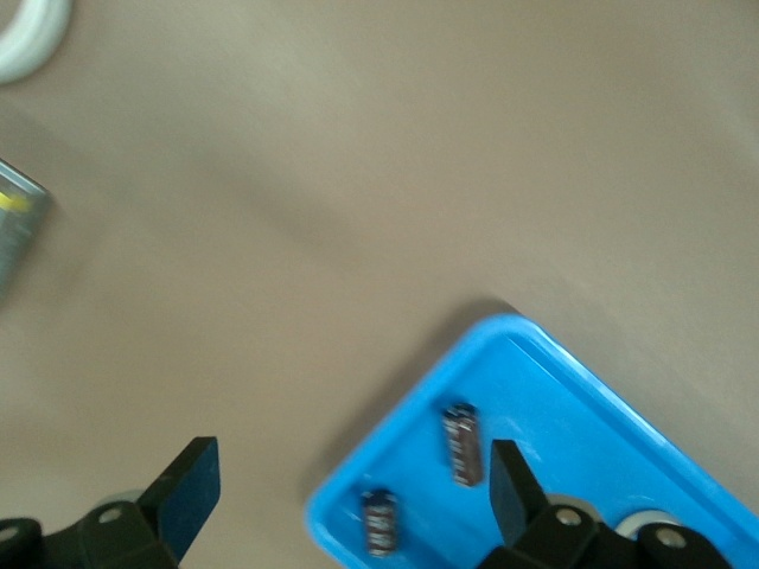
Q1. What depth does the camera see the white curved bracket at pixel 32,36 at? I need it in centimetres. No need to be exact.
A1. Its depth is about 36 centimetres.

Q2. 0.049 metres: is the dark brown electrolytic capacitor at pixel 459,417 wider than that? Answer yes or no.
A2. no

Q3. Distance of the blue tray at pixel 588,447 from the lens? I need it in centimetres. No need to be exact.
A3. Roughly 38 centimetres from the viewpoint.

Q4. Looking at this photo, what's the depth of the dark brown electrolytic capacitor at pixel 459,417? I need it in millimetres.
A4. 367 millimetres.

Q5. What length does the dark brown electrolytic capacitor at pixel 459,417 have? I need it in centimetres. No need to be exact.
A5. I'd guess 7 centimetres.

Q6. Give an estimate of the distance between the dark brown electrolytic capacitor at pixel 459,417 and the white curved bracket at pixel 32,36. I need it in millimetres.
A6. ~448 millimetres

